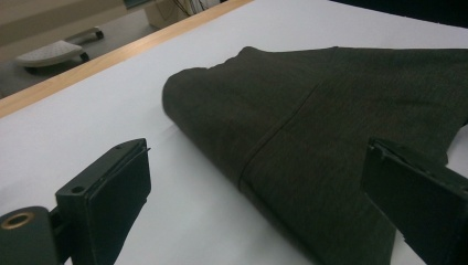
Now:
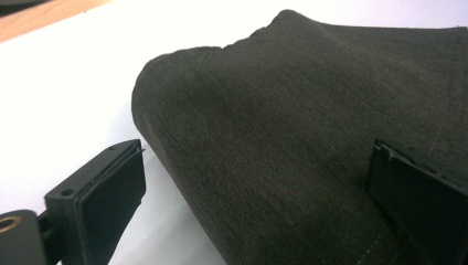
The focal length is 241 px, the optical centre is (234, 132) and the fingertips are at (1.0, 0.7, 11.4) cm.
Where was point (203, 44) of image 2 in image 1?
[196, 66]
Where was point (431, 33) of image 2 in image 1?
[320, 51]
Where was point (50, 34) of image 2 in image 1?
[104, 74]
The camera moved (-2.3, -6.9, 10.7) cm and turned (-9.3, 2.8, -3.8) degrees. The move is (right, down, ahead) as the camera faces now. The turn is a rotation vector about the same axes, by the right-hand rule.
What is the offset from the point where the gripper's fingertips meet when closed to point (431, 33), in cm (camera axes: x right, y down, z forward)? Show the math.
Same point in image 1: (320, 51)
Lens distortion: small
With the camera's turn undone = (320, 51) rotated by (9.3, -2.8, 3.8) degrees = (319, 12)
Disparity in x = 319 - 431 = -112 px
Pixels from centre = 319 - 234 = 85 px
Depth = (focal length * move right - pixels from centre * move ahead) / disparity = (241 * (-2.3) - 85 * 10.7) / (-112) = (-554.3 - 909.5) / (-112) = -1463.8 / (-112) = 13.1 cm
Right of the camera ≈ 10.9 cm
Down from the camera ≈ -5.4 cm
Offset = (right, down, depth) - fingertips = (10.9, -5.4, 13.1) - (1.0, 0.7, 11.4) = (9.9, -6.1, 1.7) cm
Would the fingertips close on that exact spot? no
